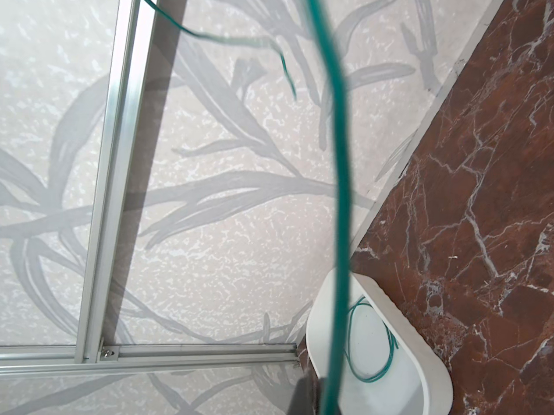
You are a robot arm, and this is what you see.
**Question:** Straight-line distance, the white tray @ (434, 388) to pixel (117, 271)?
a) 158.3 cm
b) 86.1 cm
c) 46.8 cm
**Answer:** c

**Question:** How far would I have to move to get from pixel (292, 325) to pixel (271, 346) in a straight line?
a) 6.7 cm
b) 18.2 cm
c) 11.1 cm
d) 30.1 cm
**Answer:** a

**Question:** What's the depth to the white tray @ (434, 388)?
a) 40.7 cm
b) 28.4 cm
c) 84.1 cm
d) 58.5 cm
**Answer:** b

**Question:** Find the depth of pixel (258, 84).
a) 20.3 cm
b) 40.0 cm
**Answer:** b

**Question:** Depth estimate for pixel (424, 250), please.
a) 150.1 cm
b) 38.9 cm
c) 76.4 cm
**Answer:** b

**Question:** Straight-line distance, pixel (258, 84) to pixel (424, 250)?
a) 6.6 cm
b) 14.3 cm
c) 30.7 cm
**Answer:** c

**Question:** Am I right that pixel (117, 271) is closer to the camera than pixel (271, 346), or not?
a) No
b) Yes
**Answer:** b

